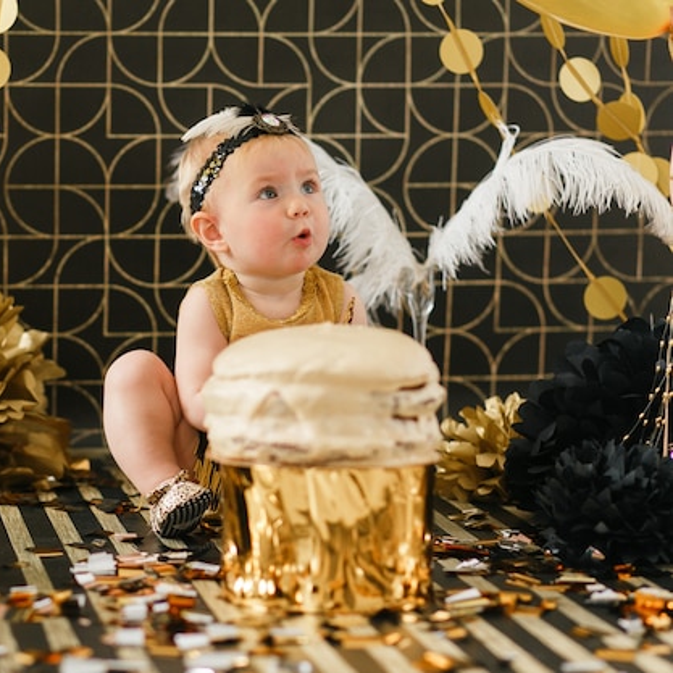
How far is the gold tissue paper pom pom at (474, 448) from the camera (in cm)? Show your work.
Edges: (492, 396), (466, 503)
Physical size ≈ 13.7 cm
Size in the image = √((492 − 466)² + (503 − 396)²) = 110 px
Focal length ≈ 1430 px
Depth = focal length × physical size / size in the image = 1430 × 13.7 / 110 = 178.1 cm
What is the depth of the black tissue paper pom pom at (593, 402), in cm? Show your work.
Edges: (660, 321), (507, 496)
Physical size ≈ 27.1 cm
Size in the image = √((660 − 507)² + (496 − 321)²) = 232 px
Depth = focal length × physical size / size in the image = 1430 × 27.1 / 232 = 167.0 cm
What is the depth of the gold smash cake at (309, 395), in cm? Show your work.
Edges: (201, 391), (446, 395)
Physical size ≈ 21.3 cm
Size in the image = √((446 − 201)² + (395 − 391)²) = 245 px
Depth = focal length × physical size / size in the image = 1430 × 21.3 / 245 = 124.3 cm
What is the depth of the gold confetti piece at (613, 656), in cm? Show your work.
Edges: (595, 654), (635, 657)
Physical size ≈ 3.4 cm
Size in the image = √((635 − 595)² + (657 − 654)²) = 40 px
Depth = focal length × physical size / size in the image = 1430 × 3.4 / 40 = 121.5 cm
